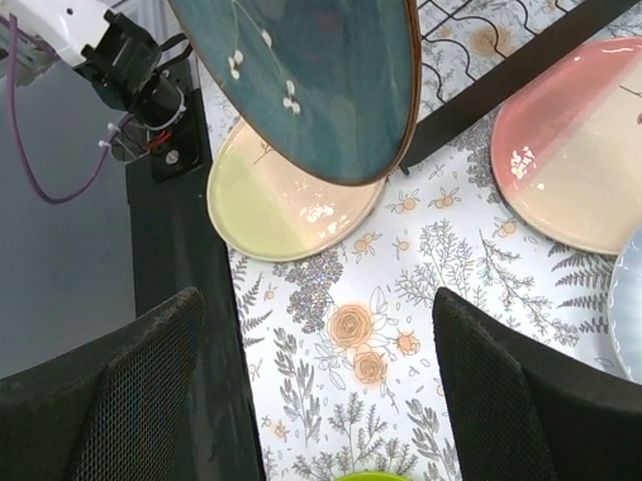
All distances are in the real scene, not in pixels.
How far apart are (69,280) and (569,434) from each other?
2.123ft

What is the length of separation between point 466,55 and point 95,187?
1.612 ft

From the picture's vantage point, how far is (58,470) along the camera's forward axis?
6.9 centimetres

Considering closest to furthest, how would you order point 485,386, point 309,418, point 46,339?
point 485,386 < point 309,418 < point 46,339

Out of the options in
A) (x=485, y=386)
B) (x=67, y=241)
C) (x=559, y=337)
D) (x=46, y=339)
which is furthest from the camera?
(x=67, y=241)

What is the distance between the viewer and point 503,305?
408 mm

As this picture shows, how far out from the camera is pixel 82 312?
583 millimetres

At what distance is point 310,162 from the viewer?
290 mm

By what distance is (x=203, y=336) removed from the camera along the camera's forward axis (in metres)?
0.508

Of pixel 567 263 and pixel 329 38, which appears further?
pixel 567 263

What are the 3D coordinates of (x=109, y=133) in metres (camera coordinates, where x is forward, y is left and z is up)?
(0.693, 0.297, 0.150)

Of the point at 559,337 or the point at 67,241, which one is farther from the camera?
the point at 67,241

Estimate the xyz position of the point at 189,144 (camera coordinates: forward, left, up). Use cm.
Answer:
(61.7, 16.4, 11.9)

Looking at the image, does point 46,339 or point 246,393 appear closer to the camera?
point 246,393

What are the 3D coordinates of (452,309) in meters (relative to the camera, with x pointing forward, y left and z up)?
(0.127, -0.033, -0.018)

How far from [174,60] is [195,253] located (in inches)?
12.37

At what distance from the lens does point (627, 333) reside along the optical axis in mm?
334

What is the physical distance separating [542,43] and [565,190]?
127 mm

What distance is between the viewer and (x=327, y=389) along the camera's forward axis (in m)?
0.437

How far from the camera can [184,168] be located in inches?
23.83

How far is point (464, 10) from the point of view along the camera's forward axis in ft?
1.764

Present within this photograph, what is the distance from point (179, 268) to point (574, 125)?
420 mm

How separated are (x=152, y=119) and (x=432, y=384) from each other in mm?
456
